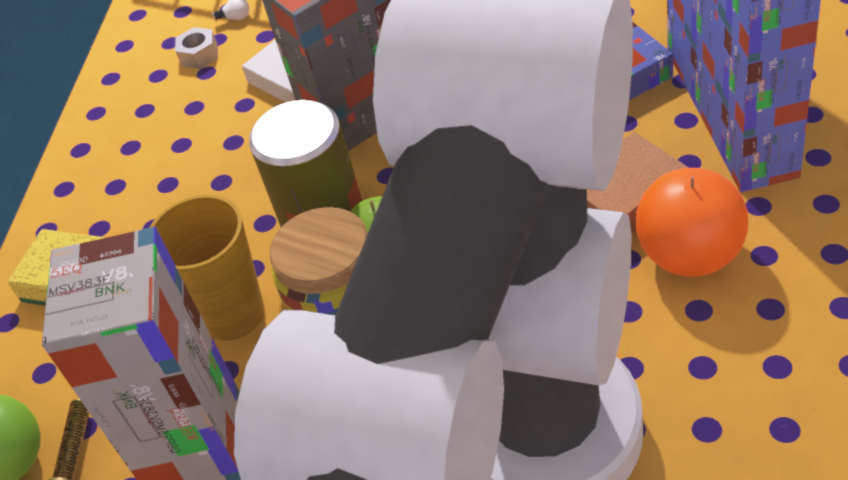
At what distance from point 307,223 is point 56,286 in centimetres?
20.6

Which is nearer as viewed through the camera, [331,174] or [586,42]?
[586,42]

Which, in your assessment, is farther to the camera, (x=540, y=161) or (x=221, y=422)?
(x=221, y=422)

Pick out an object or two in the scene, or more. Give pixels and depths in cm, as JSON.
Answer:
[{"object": "can", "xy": [303, 160], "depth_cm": 88.4}, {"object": "cup", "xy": [220, 276], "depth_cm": 84.9}]

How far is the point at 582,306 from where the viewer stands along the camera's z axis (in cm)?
62.3

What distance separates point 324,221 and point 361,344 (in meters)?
0.28

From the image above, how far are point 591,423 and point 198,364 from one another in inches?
10.35

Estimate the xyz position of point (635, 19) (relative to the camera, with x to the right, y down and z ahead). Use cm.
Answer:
(20.4, -21.2, 109.5)

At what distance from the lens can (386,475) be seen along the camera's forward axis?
54.7 centimetres

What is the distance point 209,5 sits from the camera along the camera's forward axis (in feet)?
4.03

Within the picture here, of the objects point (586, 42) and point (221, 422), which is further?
point (221, 422)

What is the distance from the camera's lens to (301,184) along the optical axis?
90.0cm

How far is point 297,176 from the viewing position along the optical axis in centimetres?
89.3

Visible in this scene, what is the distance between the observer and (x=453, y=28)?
55.8 centimetres

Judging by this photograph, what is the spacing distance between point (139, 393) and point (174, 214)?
0.21 m

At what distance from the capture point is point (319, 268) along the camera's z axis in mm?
807

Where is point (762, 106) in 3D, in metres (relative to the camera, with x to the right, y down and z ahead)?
(0.256, -0.101, 0.862)

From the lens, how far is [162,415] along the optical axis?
72.8cm
